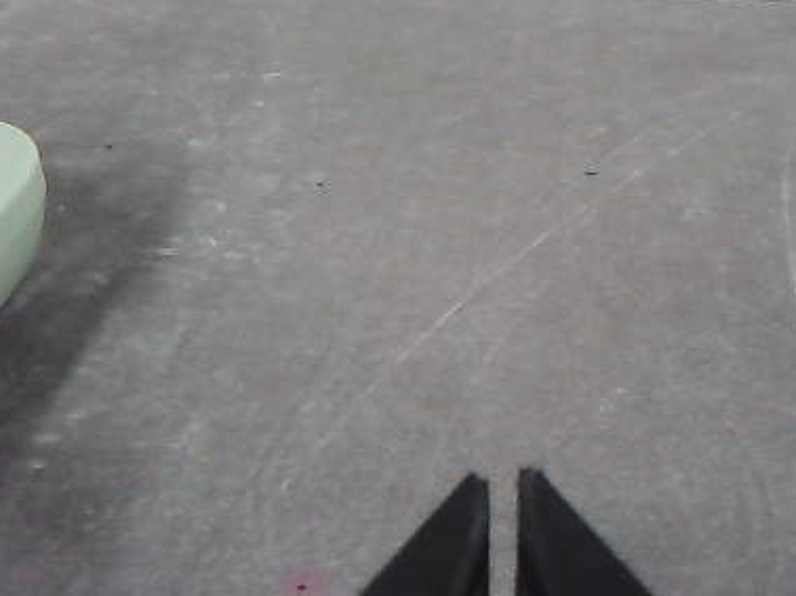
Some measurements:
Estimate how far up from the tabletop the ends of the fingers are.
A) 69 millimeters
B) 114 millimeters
B
